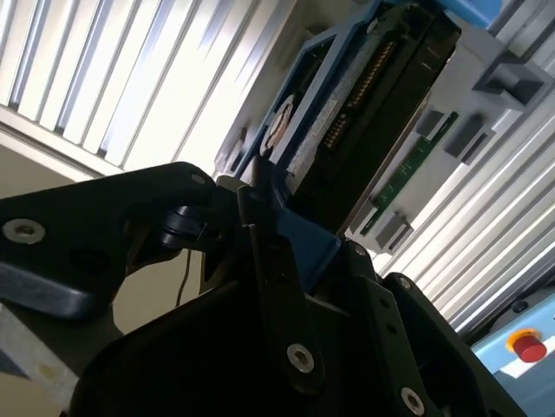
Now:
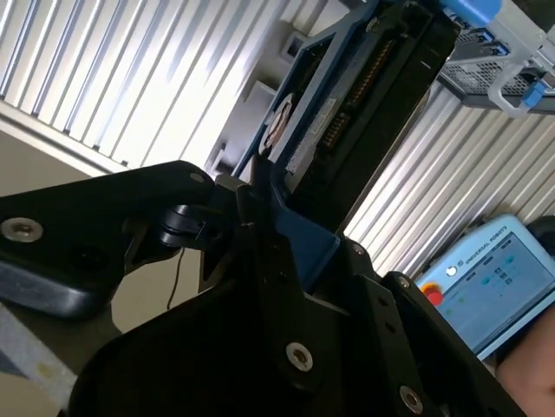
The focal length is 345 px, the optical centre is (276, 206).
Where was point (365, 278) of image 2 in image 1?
on the gripper
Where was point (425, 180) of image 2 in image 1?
[533, 186]
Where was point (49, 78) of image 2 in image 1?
out of view
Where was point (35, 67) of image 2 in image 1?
out of view
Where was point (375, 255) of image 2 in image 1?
[444, 284]
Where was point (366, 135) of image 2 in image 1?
moved
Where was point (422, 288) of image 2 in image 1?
[513, 337]
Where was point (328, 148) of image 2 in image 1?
moved
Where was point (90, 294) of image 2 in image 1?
on the gripper
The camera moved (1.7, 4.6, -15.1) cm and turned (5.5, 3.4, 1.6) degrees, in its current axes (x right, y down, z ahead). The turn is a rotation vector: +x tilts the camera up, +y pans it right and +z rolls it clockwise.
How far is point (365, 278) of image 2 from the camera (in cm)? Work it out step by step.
Same point in image 1: it moves with the camera, so can't triangulate
Estimated depth ≈ 10.2 cm
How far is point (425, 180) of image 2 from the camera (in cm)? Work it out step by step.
Same point in image 1: (533, 186)
Lens distortion: small
Without the rotation = (533, 186) rotated by (-5.5, -3.4, -1.6) degrees = (502, 213)
Parallax in x = 502 − 425 = 77 px
Pixels from centre = 502 − 276 = 226 px
Depth = (focal length × move right − pixels from centre × move ahead) / parallax = (345 × 1.7 − 226 × (-15.1)) / 77 = (586.5 − (-3412.6)) / 77 = 3999.1 / 77 = 51.9 cm
